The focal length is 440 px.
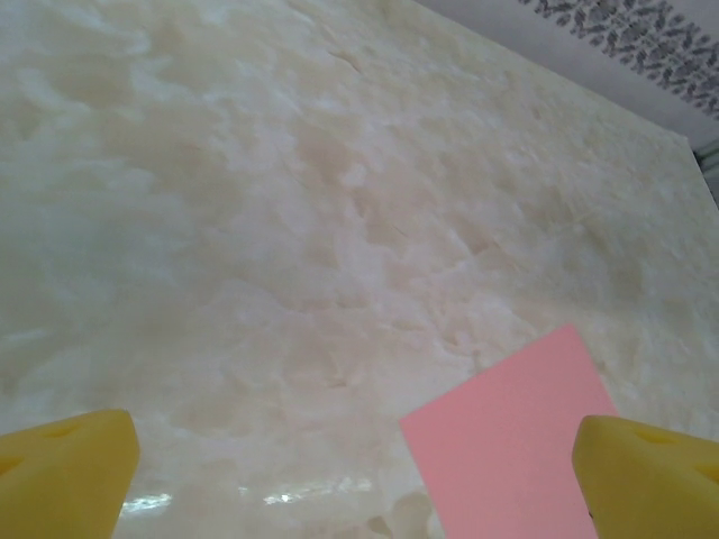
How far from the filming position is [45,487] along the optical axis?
0.07 meters

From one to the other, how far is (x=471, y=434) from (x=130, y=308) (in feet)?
0.65

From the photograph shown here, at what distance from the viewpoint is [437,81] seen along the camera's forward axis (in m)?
0.38

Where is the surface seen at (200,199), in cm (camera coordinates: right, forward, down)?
(-8.0, 23.2, -3.9)

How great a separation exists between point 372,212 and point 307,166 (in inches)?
2.00

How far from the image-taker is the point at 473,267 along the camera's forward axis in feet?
1.04

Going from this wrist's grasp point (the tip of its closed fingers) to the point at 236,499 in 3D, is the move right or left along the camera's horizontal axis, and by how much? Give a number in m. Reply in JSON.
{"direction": "left", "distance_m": 0.051}

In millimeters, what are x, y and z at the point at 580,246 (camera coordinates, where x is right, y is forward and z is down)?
(207, 400, -24)

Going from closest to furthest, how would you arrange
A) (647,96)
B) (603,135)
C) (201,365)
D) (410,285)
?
(201,365)
(410,285)
(603,135)
(647,96)

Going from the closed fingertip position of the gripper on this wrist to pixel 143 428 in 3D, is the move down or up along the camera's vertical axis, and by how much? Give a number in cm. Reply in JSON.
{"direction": "down", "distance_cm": 3.0}

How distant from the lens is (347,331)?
0.25 metres

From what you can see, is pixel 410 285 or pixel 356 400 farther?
pixel 410 285

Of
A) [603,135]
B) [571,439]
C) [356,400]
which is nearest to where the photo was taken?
[356,400]

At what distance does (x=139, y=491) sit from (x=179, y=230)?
0.385 ft

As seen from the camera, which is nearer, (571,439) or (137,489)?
(137,489)

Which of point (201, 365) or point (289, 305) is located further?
point (289, 305)

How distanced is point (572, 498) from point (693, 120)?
0.62 meters

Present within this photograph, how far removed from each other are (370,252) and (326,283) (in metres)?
0.04

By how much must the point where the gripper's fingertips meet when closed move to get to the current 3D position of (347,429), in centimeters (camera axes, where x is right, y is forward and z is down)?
(-0.3, 13.2, 4.5)

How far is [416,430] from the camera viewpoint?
0.24 m

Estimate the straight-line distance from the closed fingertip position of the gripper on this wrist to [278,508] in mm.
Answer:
129

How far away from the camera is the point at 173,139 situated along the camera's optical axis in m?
0.24

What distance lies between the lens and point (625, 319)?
39.2 cm

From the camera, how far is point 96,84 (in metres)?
0.23

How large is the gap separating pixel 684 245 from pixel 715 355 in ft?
0.44

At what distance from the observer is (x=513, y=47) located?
0.49 m

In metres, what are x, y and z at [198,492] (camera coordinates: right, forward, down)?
(-0.064, 0.183, 0.092)
